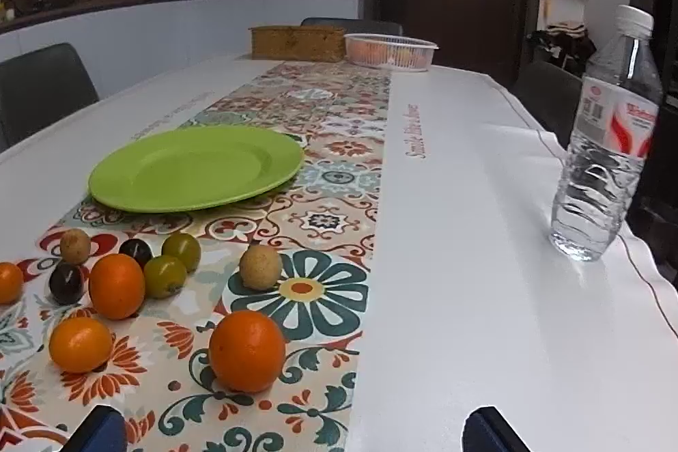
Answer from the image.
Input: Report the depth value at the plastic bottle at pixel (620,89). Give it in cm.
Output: Around 21.6 cm.
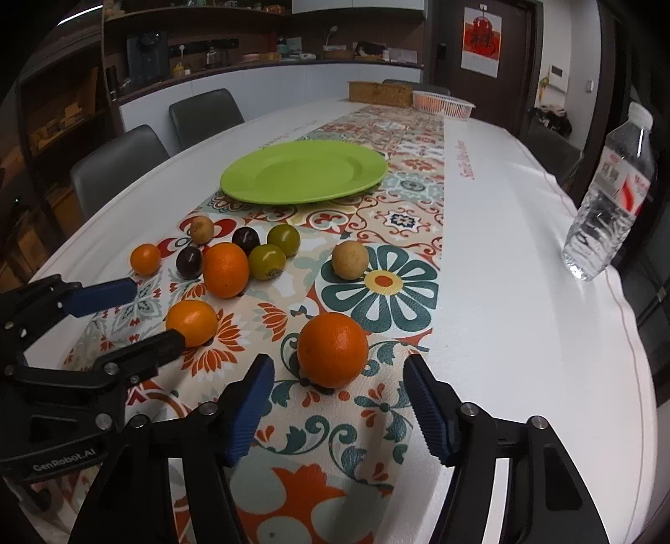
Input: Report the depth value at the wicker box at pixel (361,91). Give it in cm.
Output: Around 83.4 cm.
